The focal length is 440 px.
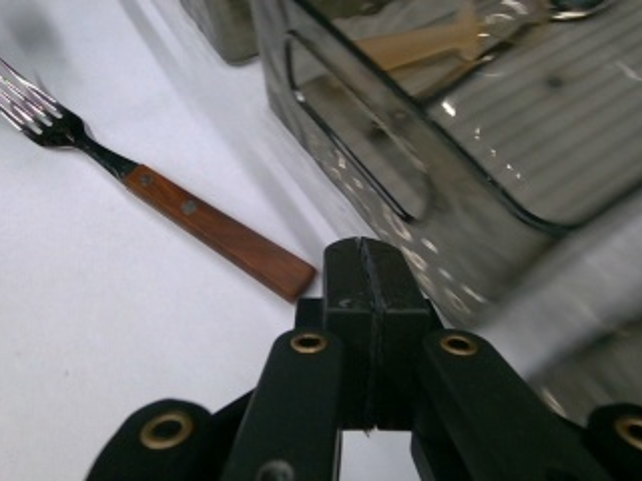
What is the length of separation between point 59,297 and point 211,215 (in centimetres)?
7.1

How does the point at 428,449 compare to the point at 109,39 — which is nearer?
the point at 428,449

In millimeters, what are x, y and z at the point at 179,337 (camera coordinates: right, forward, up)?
(-54, 166, -37)

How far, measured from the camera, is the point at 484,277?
0.13 metres

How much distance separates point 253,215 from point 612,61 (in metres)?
0.20

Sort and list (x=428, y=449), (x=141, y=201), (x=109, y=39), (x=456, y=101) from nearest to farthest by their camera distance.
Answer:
(x=428, y=449) < (x=141, y=201) < (x=456, y=101) < (x=109, y=39)

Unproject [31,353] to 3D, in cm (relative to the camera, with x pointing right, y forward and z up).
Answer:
(-11.1, 16.5, -4.4)

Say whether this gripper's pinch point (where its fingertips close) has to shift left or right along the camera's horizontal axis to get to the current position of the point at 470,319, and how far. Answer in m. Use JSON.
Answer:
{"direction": "right", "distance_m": 0.046}

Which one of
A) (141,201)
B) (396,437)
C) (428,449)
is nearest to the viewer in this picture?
(428,449)

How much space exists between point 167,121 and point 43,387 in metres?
0.13

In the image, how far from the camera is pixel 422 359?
69mm

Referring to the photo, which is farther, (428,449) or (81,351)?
(81,351)

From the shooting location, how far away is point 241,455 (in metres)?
0.05

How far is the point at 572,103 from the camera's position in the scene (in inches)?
8.47

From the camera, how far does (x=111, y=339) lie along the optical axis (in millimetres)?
166

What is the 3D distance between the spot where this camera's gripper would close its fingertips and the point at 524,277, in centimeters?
5.6

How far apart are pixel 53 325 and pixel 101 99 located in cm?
12.6

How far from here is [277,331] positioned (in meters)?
0.17

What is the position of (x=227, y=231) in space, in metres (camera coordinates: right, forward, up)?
(-0.038, 0.175, 0.004)

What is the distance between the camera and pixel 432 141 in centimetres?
11.2

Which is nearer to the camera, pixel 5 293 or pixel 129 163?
pixel 5 293

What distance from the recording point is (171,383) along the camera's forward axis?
0.516 ft

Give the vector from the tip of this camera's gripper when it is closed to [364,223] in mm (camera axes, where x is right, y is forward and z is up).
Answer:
(11, 74, 14)

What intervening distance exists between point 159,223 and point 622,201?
0.655 feet

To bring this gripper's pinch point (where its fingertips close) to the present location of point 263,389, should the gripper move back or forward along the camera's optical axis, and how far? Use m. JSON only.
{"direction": "back", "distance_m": 0.054}

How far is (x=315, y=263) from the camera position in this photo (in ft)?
0.58

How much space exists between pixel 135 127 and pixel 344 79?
0.430 ft
